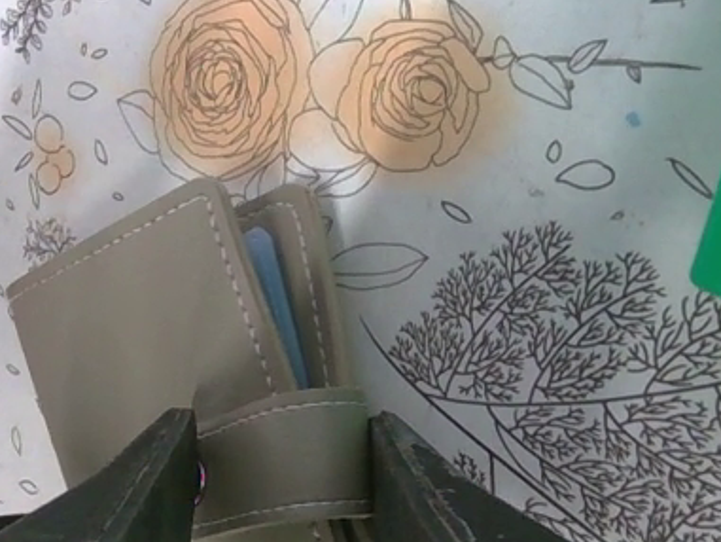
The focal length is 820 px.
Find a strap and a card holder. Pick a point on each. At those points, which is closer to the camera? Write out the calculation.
Strap: at (282, 450), depth ≈ 13.6 cm
Card holder: at (148, 336), depth ≈ 15.7 cm
Comparison: 13.6 < 15.7
Closer to the camera: strap
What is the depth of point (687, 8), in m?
0.12
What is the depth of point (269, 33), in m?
0.16
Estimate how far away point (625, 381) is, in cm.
12.9
